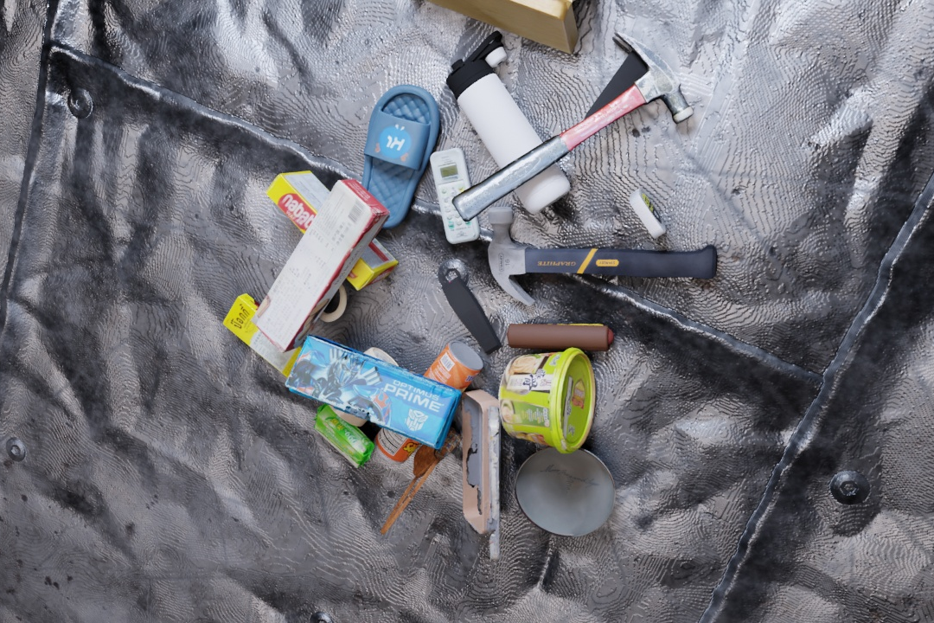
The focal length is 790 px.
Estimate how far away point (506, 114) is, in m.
1.038
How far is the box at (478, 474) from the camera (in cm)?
116.7
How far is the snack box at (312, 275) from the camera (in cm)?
112.2
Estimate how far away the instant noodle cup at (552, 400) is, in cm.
111.4
